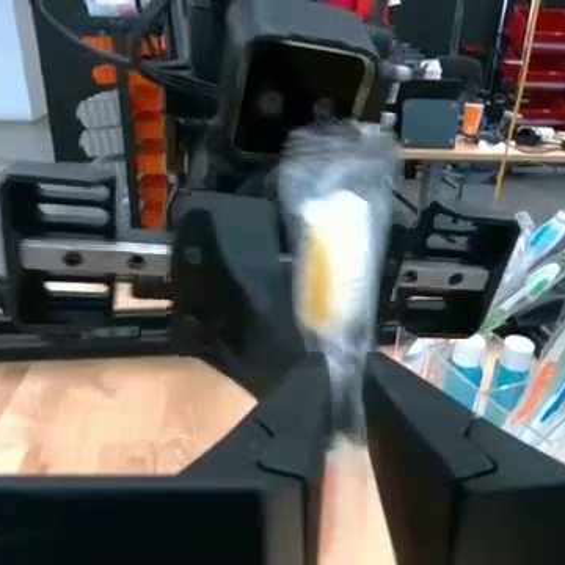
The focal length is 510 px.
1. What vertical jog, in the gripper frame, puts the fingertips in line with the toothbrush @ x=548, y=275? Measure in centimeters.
down: 6.7 cm
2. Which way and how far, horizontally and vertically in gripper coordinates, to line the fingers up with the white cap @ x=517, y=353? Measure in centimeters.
right: 16.1 cm, down: 13.2 cm
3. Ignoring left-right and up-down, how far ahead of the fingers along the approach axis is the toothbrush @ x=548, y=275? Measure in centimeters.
25.4 cm
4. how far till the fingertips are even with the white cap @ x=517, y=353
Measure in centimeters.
25.5 cm
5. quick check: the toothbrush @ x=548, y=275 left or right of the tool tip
right
